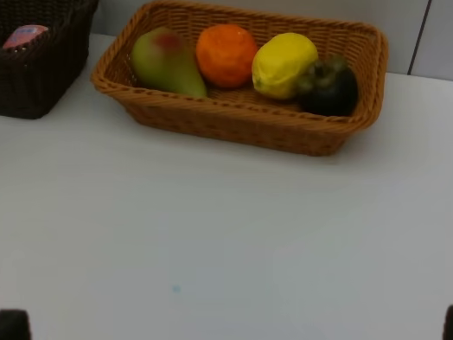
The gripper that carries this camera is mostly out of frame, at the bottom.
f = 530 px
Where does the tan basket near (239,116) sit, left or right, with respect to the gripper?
Right.
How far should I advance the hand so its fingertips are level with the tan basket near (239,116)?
Around 39.4 cm.
